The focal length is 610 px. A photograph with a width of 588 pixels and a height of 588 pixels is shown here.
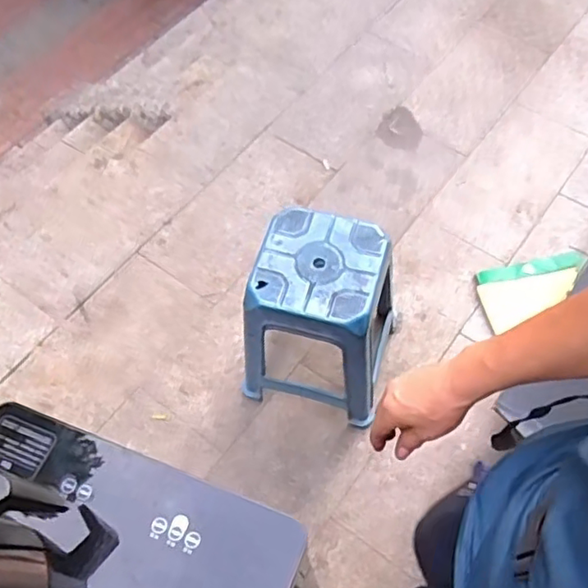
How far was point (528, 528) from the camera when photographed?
0.44 m

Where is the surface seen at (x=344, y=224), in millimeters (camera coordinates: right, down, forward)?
(107, -146, 1281)

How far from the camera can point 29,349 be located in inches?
67.11

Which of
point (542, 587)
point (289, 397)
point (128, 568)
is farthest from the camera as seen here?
point (289, 397)

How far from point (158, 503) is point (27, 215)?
1864 mm

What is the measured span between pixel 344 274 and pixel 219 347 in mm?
579

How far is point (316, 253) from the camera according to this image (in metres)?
1.26

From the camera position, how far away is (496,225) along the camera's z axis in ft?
6.03

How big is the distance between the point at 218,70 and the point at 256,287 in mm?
1610

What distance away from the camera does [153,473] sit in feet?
2.23

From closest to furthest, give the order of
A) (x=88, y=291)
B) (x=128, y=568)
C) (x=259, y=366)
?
(x=128, y=568)
(x=259, y=366)
(x=88, y=291)

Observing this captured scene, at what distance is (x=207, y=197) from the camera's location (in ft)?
6.37

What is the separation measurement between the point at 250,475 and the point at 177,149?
1.12 metres

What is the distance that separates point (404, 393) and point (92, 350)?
125.3 cm

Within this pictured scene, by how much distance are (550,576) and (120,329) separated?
4.937 feet

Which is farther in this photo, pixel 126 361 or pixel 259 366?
pixel 126 361

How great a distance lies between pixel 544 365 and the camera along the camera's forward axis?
21.00 inches

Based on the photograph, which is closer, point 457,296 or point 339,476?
point 339,476

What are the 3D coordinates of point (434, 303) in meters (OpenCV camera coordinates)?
(0.400, 0.027, 1.700)

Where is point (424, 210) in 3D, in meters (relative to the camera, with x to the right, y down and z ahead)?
(0.405, -0.258, 1.876)

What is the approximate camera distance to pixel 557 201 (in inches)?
74.38

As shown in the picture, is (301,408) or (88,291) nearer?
(301,408)

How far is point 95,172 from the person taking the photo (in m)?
2.26
